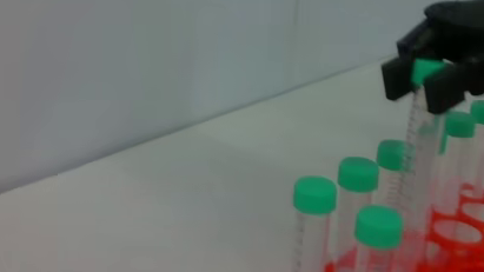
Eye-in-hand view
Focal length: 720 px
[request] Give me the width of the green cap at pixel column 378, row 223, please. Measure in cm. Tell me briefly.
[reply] Close to 2.0 centimeters.
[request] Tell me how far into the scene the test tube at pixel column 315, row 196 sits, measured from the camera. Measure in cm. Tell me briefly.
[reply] 34.5 centimeters from the camera.
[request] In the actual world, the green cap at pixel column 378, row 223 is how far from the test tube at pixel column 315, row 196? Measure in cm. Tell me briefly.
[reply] approx 3.5 centimeters
